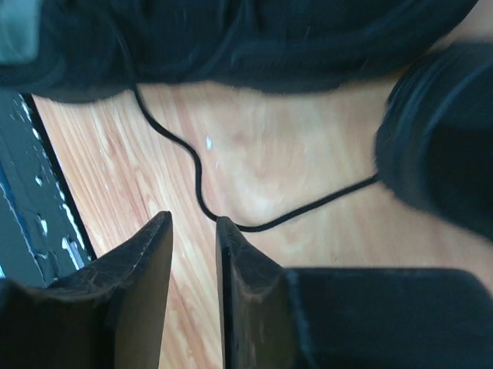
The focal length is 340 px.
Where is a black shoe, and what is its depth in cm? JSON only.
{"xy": [458, 146], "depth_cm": 11.9}
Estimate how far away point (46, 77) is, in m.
0.162
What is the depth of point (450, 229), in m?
0.192
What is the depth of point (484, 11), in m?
0.165
